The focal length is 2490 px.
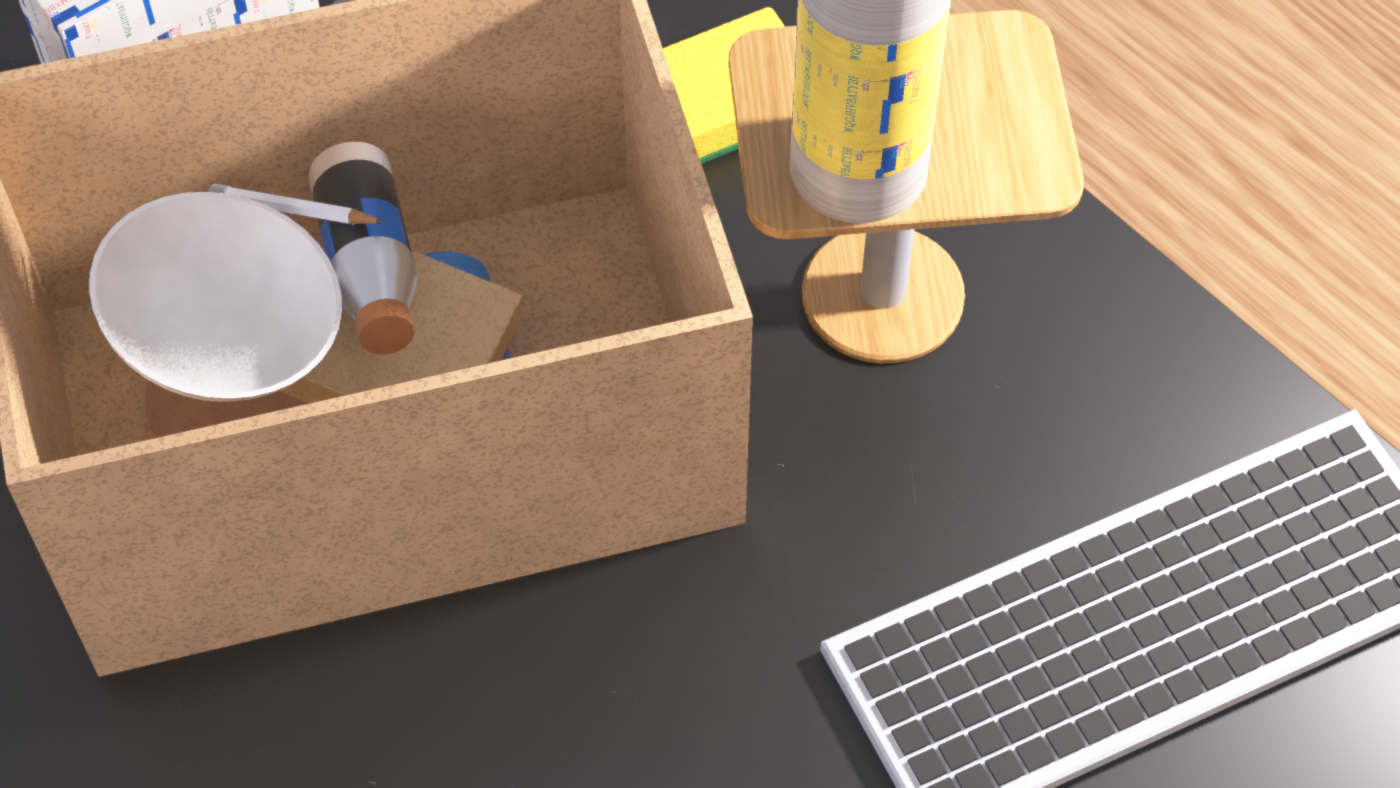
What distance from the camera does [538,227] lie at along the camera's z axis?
5.138ft

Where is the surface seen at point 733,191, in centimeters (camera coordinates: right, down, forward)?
(2.1, -12.9, 158.5)

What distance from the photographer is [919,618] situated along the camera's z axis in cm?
140.7

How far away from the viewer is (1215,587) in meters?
1.420

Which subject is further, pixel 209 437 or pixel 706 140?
pixel 706 140

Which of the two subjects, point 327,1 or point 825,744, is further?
point 327,1

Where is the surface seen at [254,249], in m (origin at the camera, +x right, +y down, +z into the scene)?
(-0.246, -0.080, 1.371)

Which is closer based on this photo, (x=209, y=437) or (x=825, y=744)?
(x=209, y=437)

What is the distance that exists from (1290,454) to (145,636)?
0.669 m

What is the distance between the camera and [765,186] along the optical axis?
1.364 meters

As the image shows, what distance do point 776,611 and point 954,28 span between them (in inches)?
13.76

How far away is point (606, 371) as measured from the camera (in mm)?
1278

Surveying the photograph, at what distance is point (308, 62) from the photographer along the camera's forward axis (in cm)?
140.3

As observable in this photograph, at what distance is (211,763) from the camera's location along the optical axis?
1.379 m

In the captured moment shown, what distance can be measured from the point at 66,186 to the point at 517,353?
28.4cm

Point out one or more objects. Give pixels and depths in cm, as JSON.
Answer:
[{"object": "bowl", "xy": [215, 296], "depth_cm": 135.8}, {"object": "bottle", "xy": [367, 248], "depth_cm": 135.0}]

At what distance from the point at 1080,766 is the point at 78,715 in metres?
0.559

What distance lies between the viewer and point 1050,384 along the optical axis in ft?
4.951
